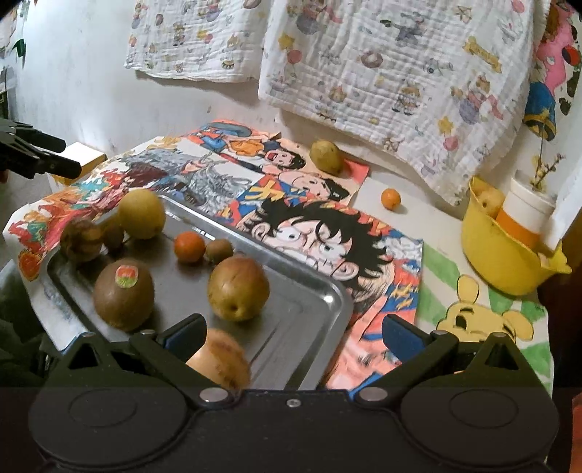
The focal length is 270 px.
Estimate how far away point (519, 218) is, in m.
0.276
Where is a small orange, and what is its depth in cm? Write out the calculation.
Pixel: (391, 198)
Endpoints: (382, 191), (398, 207)
Apparent size = √((398 - 382)² + (207 - 191)²) = 23 px
True size ≈ 3.7 cm
Distance from the camera = focal length · true size / apparent size = 270 · 3.7 / 23 = 43.4 cm
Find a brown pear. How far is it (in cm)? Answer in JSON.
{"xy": [238, 290], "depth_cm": 20.2}
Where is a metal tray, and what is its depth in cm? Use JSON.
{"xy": [312, 320], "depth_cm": 24.8}
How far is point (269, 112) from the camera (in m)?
0.524
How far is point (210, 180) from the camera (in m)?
0.389
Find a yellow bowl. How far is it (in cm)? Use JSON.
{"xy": [502, 254], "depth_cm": 28.4}
